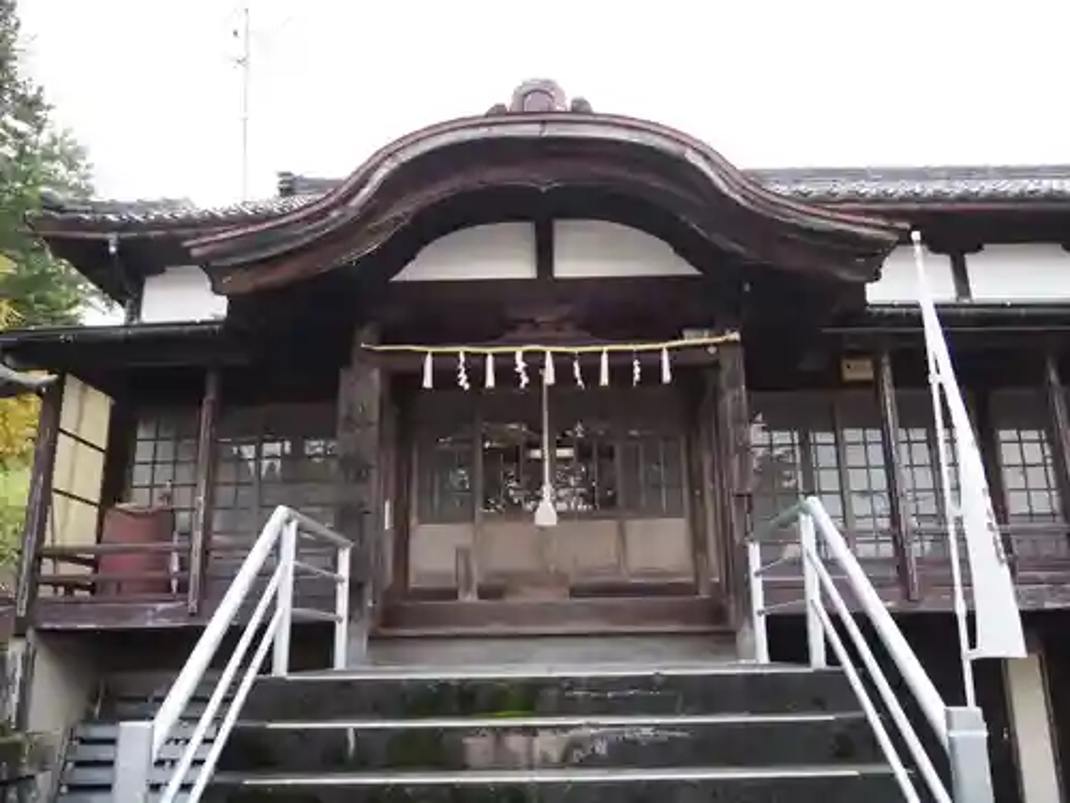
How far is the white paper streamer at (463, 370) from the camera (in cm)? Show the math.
Edge pixels: (460, 350), (466, 391)
True size ≈ 34.0 cm
Apparent size = √((466 - 460)² + (391 - 350)²) = 41 px
Focal length ≈ 940 px
Distance = focal length × true size / apparent size = 940 × 34.0 / 41 = 779.5 cm
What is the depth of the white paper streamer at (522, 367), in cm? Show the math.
Edge pixels: (517, 350), (524, 389)
True size ≈ 33.5 cm
Apparent size = √((524 - 517)² + (389 - 350)²) = 40 px
Distance = focal length × true size / apparent size = 940 × 33.5 / 40 = 787.2 cm
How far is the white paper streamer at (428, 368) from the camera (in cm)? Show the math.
Edge pixels: (429, 351), (427, 389)
True size ≈ 31.6 cm
Apparent size = √((429 - 427)² + (389 - 351)²) = 38 px
Distance = focal length × true size / apparent size = 940 × 31.6 / 38 = 781.7 cm
